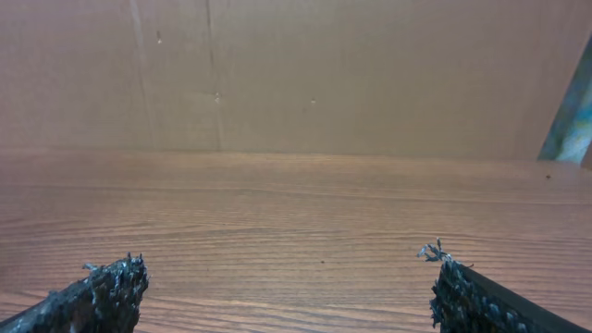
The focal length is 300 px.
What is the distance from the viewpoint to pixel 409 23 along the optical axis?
1.730 ft

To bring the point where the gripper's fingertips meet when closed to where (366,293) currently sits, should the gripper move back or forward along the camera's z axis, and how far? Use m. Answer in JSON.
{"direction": "forward", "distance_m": 0.214}

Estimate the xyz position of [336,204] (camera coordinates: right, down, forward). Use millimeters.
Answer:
(66, 61, 461)

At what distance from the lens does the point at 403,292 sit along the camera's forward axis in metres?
0.311

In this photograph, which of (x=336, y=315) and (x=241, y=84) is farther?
(x=241, y=84)

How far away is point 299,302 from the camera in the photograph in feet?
0.982

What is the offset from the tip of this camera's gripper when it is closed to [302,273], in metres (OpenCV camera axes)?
(0.010, 0.086, 0.240)

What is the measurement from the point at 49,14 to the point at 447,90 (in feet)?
2.487

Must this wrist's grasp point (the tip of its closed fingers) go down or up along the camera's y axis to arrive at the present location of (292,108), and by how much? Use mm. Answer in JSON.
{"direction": "up", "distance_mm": 148}

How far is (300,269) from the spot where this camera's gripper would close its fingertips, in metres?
0.258

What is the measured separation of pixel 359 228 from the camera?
40.9 centimetres

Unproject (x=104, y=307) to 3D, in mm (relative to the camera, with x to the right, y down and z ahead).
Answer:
(-48, 36, 75)

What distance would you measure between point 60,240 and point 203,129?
320mm

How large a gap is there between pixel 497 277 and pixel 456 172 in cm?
27.1

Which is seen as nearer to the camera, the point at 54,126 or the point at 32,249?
the point at 32,249

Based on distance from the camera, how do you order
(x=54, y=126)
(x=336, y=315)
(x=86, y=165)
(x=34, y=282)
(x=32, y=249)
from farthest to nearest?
(x=54, y=126) → (x=86, y=165) → (x=32, y=249) → (x=34, y=282) → (x=336, y=315)

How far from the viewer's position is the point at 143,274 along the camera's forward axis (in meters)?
0.096

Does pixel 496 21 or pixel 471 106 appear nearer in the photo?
pixel 496 21

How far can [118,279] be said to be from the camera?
0.264ft

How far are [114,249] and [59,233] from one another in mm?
94

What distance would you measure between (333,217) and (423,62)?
345mm

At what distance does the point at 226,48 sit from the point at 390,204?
15.95 inches

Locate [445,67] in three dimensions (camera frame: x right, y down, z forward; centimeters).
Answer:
(28.2, -18.1, 55.4)

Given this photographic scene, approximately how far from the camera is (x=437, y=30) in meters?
0.529

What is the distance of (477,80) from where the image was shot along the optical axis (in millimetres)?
559

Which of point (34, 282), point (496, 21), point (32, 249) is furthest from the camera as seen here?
point (496, 21)

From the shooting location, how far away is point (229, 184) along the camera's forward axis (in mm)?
513
